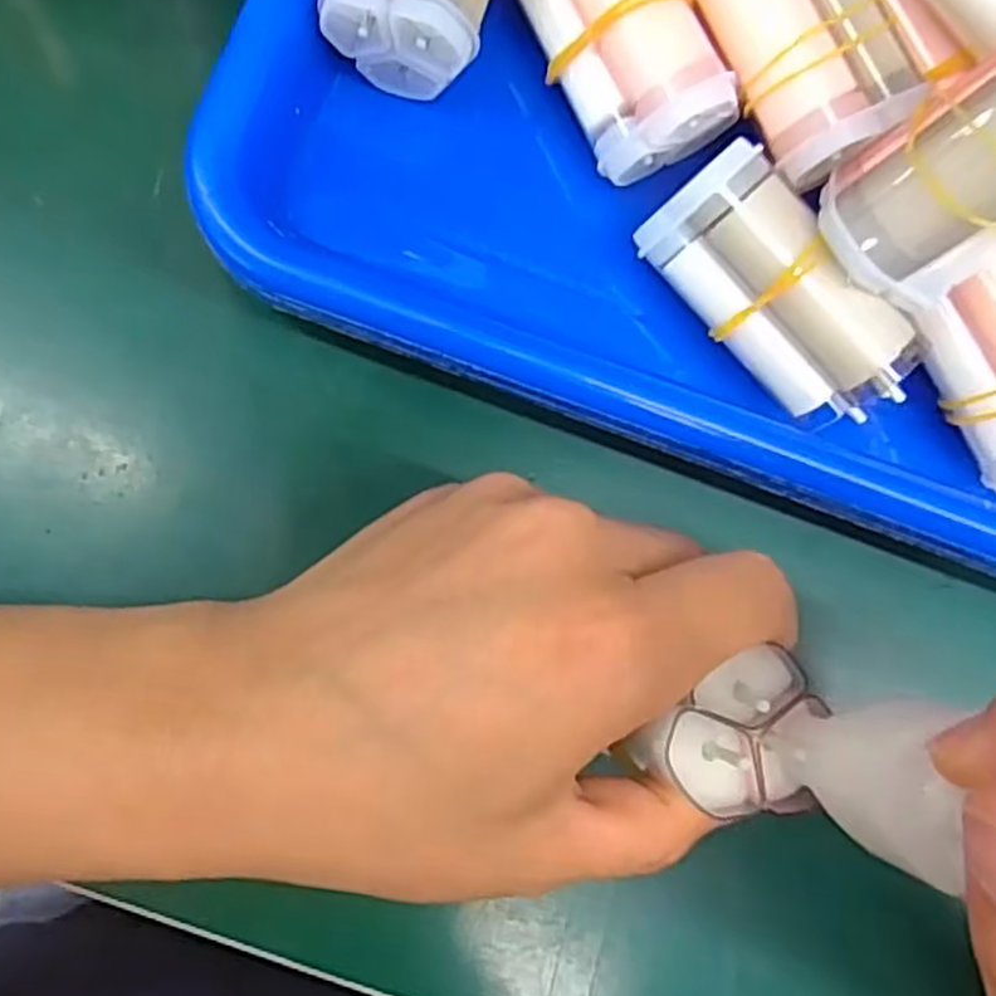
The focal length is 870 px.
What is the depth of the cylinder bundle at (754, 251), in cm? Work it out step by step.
Edge pixels: (696, 175), (903, 401)
Real size ≈ 7.2 cm
Apparent size = √((903 − 696)² + (401 − 175)²) = 306 px
Depth = focal length × real size ÷ apparent size = 870 × 7.2 ÷ 306 = 20.5 cm
